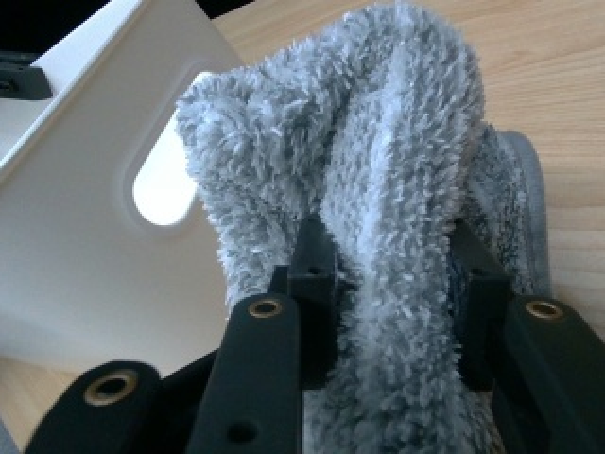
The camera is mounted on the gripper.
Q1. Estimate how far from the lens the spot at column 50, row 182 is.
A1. about 13.7 centimeters

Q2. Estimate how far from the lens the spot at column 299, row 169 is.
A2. about 9.3 centimeters

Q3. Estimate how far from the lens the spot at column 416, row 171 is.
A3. about 8.3 centimeters

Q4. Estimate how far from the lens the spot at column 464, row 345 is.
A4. about 7.4 centimeters

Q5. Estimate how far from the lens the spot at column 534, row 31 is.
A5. about 24.3 centimeters

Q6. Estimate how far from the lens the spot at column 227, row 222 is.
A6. about 9.8 centimeters

